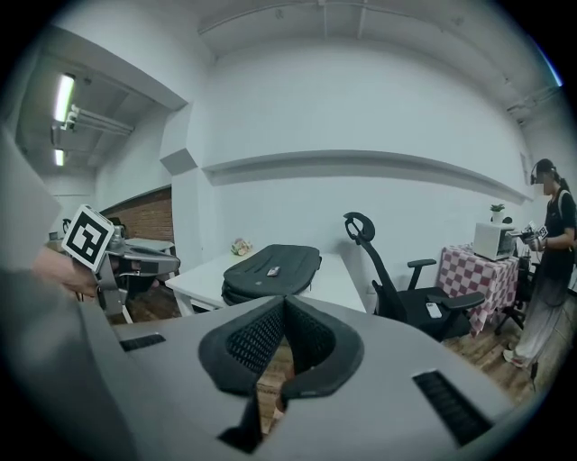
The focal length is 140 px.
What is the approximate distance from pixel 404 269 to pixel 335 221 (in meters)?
0.788

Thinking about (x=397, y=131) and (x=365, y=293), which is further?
(x=365, y=293)

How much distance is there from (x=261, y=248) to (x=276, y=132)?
0.946m

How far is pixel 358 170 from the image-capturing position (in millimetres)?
958

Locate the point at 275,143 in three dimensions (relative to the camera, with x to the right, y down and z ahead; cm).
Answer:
(-9.1, -62.2, 89.5)

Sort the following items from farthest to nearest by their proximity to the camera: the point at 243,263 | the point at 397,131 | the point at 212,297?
the point at 397,131
the point at 243,263
the point at 212,297

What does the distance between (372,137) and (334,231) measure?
76.7 cm

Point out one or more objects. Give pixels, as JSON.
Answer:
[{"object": "white box", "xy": [491, 240]}]

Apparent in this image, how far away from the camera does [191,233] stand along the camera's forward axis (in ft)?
3.540

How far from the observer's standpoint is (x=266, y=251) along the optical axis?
72.7 centimetres

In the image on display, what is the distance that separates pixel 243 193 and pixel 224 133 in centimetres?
54.7

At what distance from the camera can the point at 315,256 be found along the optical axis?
2.015 feet

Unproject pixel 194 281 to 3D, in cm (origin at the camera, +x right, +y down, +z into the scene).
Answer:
(-41.6, 23.3, 51.6)

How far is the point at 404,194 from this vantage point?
90.7cm

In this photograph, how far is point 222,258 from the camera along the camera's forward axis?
0.817 meters

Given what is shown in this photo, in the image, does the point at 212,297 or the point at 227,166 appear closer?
the point at 212,297

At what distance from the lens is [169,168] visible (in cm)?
100.3

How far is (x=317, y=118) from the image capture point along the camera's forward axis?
0.819 metres
